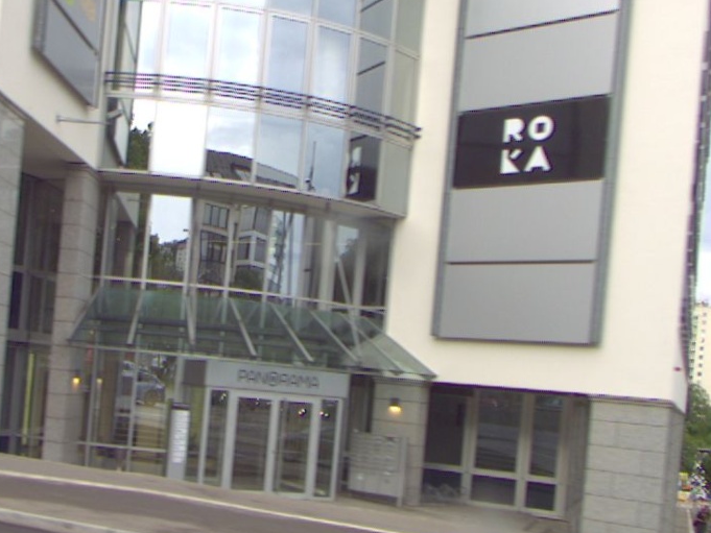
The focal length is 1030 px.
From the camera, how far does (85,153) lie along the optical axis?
65.3 ft

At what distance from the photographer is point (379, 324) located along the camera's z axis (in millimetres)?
24280

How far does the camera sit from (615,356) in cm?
2113

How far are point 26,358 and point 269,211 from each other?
6277mm

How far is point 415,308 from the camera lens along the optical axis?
78.0ft

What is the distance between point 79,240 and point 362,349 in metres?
7.55

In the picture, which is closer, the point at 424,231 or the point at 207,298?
the point at 207,298

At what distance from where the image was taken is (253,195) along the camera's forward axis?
22583 mm

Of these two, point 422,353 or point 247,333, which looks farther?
point 422,353

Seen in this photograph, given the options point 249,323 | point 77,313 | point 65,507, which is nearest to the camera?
point 65,507

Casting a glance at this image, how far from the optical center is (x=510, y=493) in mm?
24784

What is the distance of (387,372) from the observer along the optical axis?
23.9 meters

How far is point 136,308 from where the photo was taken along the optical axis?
21.1 meters

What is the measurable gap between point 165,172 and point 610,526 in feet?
36.1

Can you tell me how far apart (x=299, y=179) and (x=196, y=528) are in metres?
12.2

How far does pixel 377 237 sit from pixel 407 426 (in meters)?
4.81

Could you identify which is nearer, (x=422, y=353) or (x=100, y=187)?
(x=100, y=187)

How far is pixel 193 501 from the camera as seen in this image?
42.3ft

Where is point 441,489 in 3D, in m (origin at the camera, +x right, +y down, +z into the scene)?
(1.95, 5.03, 24.47)

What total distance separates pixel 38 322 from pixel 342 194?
7315mm

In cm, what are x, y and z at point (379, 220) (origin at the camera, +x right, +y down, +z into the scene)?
(49, -101, 2482)

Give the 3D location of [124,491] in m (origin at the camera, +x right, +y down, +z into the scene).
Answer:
(-2.89, 2.73, 12.60)

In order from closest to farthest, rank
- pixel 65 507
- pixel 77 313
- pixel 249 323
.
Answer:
pixel 65 507 → pixel 77 313 → pixel 249 323
